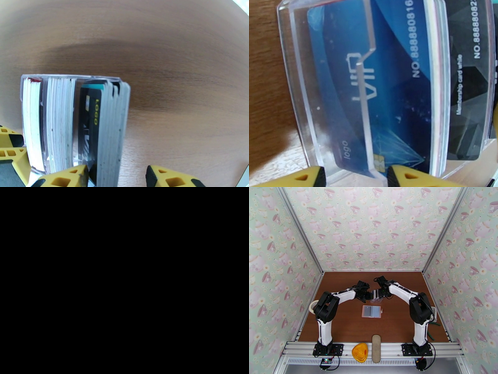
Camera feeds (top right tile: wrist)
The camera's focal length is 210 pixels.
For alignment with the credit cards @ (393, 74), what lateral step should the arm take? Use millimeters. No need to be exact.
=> 10 right
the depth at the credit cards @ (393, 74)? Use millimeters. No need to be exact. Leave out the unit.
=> 76
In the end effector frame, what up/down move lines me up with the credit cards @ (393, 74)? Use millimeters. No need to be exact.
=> 47 up
